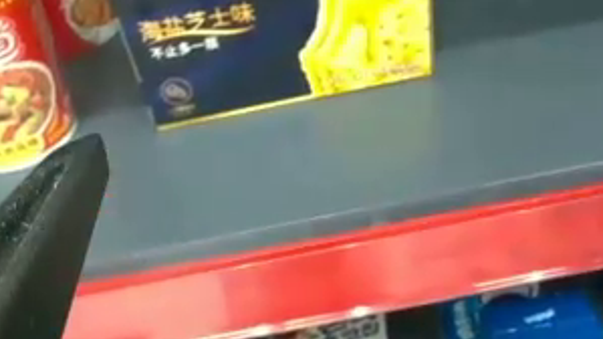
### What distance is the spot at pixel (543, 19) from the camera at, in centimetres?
41.0 centimetres

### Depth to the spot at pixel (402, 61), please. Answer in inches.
14.4 inches

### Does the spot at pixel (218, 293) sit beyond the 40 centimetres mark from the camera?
no

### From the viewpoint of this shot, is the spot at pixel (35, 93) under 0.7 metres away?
yes

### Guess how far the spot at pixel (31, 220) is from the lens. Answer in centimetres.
9.7 centimetres

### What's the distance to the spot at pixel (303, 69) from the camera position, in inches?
14.0 inches

